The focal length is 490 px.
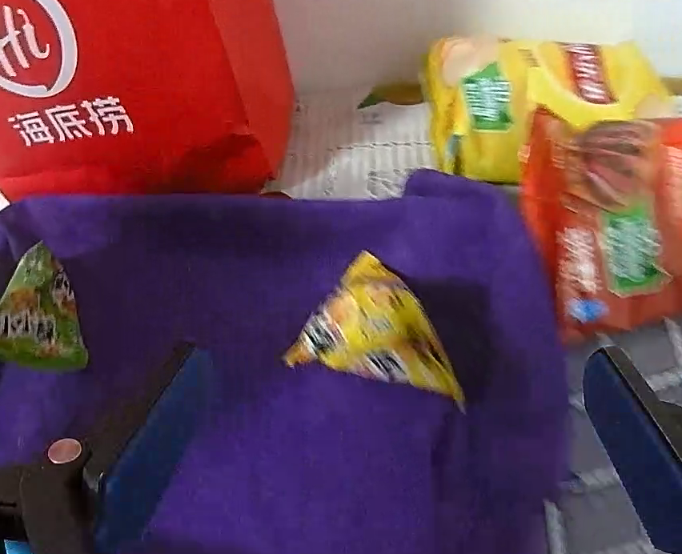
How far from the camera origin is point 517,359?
0.20 meters

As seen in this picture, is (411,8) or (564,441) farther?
(411,8)

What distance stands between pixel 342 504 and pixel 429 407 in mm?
60

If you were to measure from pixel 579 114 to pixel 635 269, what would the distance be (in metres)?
0.10

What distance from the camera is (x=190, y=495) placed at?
0.712 feet

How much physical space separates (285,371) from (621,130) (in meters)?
0.21

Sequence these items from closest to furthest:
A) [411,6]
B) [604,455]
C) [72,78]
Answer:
1. [604,455]
2. [72,78]
3. [411,6]

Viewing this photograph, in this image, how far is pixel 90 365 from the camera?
261mm

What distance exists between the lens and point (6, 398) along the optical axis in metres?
0.26

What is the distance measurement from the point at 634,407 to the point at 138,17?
0.23 metres

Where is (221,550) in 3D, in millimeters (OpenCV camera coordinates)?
(-59, 129, 201)

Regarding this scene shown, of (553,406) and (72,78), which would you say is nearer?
(553,406)

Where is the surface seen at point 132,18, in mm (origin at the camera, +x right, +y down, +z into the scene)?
(-100, -114, 189)

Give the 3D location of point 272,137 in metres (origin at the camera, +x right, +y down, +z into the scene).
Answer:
(-0.044, -0.085, 0.296)

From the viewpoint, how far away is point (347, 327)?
20.8 centimetres

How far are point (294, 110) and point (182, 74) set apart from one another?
0.475ft

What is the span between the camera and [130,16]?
188 millimetres

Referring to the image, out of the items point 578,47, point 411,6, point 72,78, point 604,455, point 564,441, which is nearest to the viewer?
point 564,441

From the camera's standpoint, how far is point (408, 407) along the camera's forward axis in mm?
222

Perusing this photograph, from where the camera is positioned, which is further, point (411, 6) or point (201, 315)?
point (411, 6)

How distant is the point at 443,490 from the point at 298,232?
0.15 meters

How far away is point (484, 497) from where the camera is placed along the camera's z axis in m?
0.18

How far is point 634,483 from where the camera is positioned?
3.04 inches
